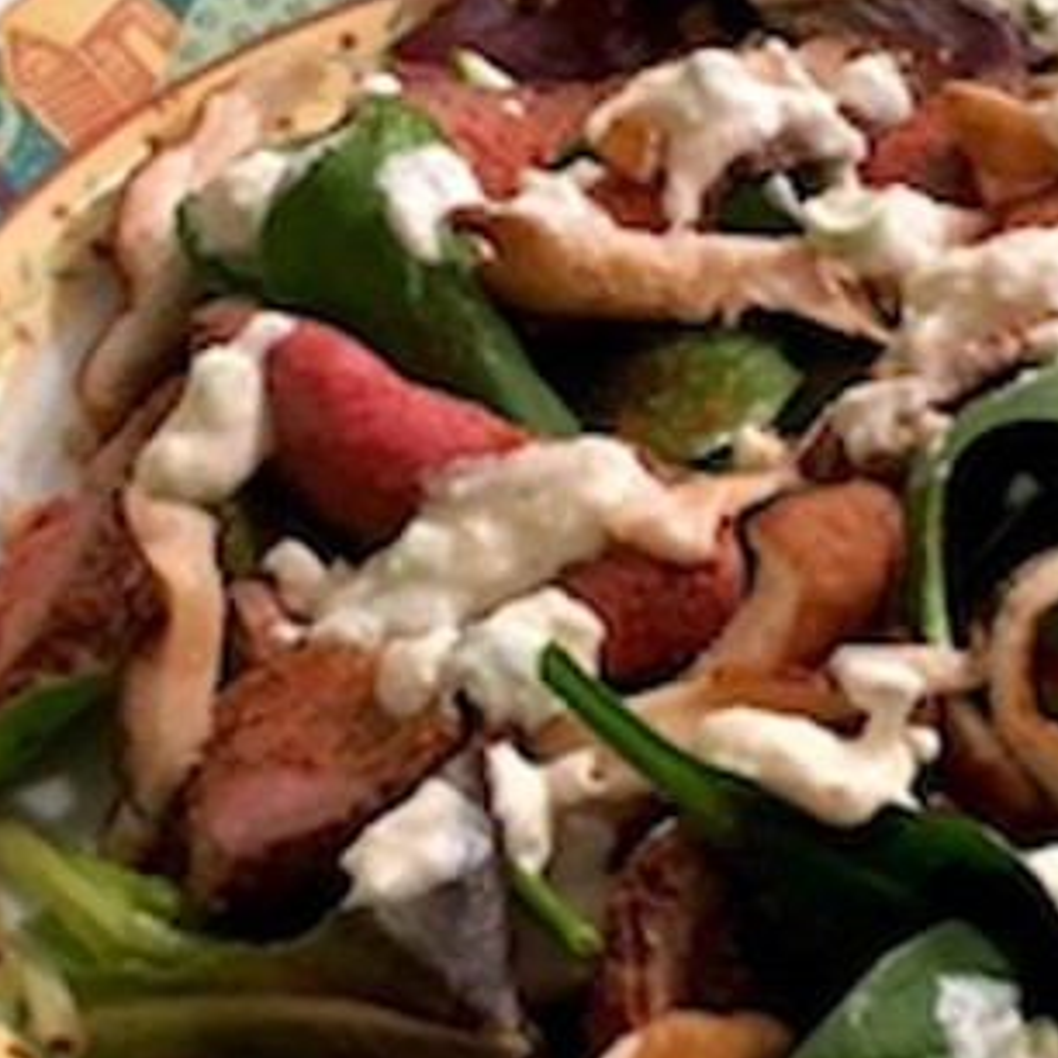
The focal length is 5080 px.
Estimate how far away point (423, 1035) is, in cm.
47.5
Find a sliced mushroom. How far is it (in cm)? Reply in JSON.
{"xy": [662, 274], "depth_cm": 53.9}
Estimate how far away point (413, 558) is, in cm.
50.9
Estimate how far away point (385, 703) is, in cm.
49.8
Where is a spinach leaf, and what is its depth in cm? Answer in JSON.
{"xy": [845, 862], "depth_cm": 48.5}
